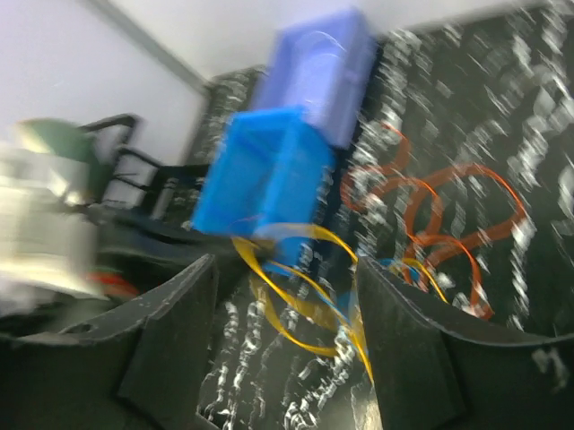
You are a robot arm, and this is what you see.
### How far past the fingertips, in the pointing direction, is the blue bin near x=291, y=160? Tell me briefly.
0.308 metres.

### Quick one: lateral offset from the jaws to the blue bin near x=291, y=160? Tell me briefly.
Estimate: 0.005 metres to the right.

